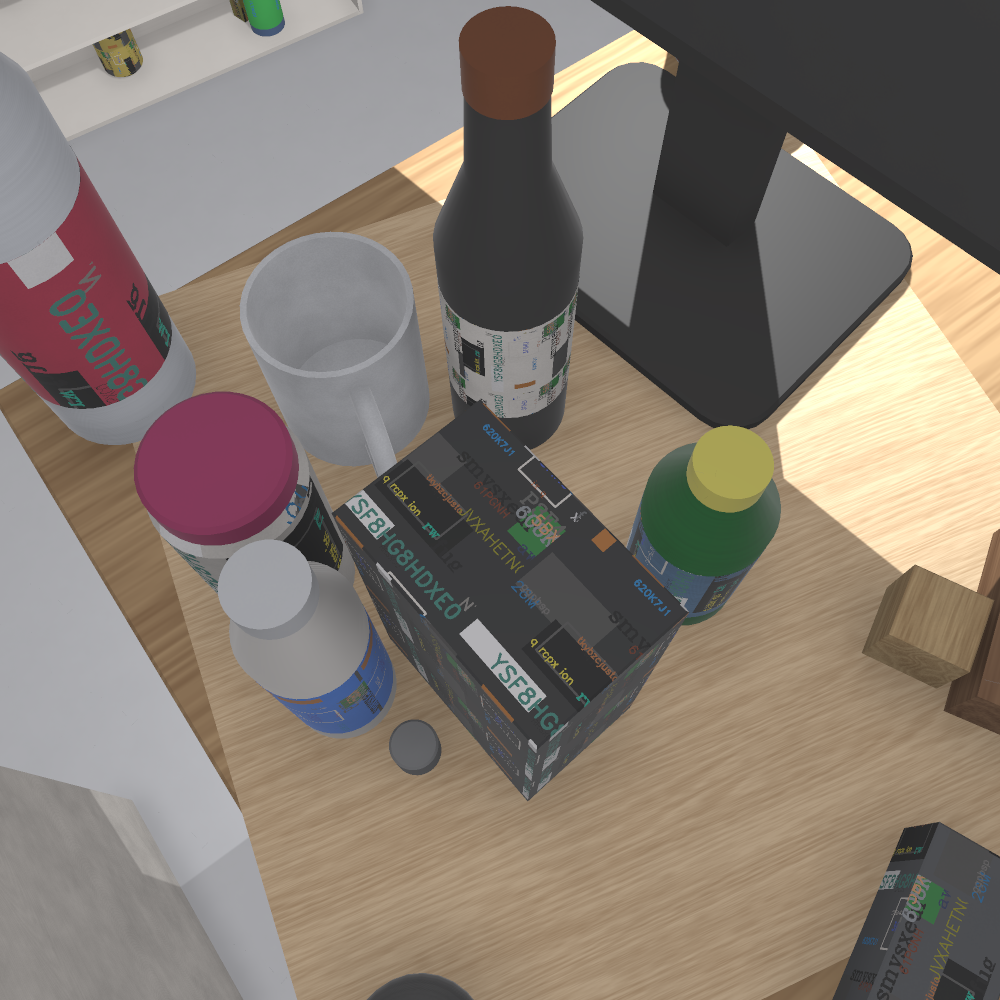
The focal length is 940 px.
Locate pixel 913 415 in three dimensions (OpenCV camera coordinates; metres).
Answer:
(0.218, -0.045, 0.499)

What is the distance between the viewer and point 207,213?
156.5 centimetres

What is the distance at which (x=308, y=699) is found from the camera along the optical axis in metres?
0.35

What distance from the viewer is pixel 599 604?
29.3cm

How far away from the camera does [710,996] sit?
39.4cm

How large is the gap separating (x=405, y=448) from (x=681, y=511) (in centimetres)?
17.7

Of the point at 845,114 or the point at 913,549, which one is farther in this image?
the point at 913,549

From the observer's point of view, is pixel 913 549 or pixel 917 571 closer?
pixel 917 571

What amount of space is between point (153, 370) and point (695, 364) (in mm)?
276

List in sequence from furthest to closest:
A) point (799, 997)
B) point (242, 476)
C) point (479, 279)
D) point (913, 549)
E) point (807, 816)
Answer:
point (913, 549) → point (807, 816) → point (799, 997) → point (479, 279) → point (242, 476)

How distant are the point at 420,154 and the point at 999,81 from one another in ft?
1.08

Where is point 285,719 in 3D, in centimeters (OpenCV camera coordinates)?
(-10.0, 10.2, 44.0)

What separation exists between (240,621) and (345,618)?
0.05 m

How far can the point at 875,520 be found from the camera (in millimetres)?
476

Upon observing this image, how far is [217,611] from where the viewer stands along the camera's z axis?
46.1 centimetres

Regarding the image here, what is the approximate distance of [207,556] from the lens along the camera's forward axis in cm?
34.5

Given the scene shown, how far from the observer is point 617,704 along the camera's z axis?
36.9cm
